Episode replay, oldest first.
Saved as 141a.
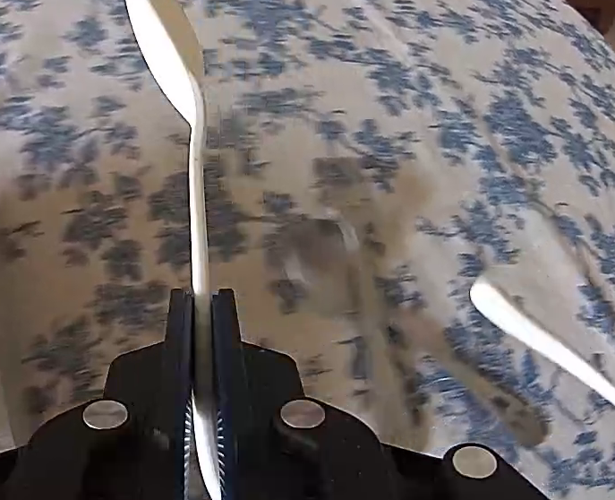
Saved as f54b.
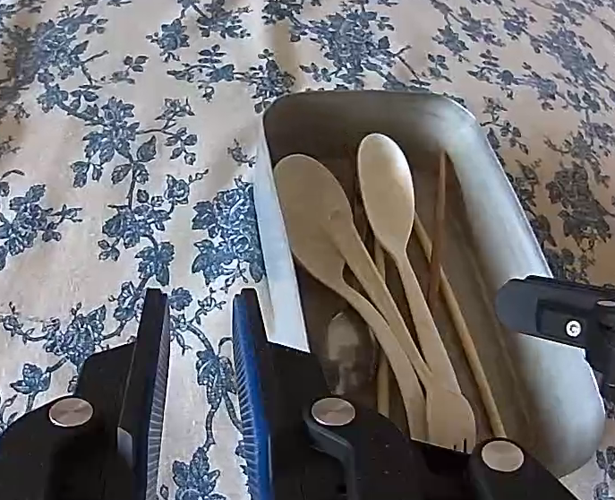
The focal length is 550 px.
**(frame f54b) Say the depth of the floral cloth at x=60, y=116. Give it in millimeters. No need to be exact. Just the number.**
310

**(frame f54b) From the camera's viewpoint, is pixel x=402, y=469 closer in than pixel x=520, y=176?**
Yep.

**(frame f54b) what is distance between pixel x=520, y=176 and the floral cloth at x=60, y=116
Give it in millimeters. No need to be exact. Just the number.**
303

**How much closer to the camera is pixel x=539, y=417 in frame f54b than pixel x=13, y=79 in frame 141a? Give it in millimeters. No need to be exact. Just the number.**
65

